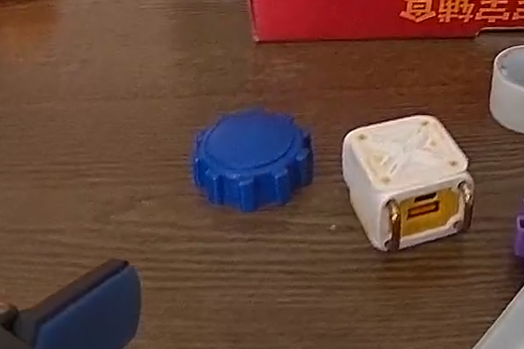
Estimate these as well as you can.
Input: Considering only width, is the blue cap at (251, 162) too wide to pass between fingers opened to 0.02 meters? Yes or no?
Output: Yes.
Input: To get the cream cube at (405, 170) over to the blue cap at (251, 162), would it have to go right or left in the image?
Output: Left.
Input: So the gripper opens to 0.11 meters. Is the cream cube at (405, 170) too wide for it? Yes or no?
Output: No.
